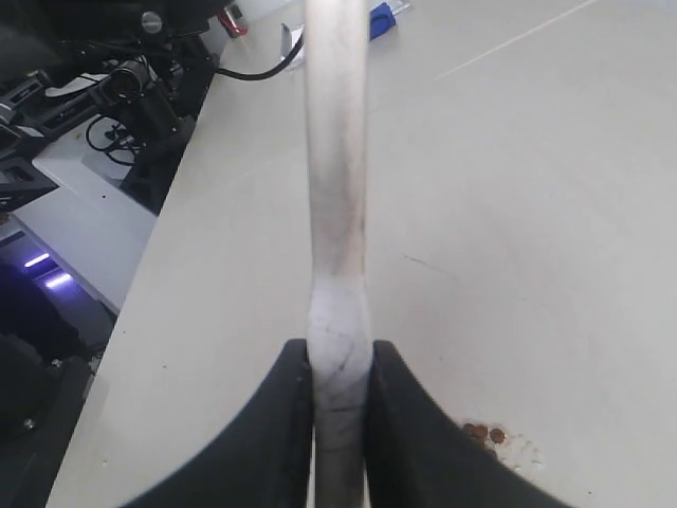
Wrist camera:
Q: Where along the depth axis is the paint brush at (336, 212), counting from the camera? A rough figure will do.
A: Depth: 4 in.
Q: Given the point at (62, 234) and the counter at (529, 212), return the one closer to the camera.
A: the counter at (529, 212)
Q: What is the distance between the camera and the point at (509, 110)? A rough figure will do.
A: 23 in from the camera.
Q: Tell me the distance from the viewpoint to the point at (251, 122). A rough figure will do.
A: Roughly 38 in from the viewpoint.
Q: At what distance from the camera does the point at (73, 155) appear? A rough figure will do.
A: Close to 50 in.
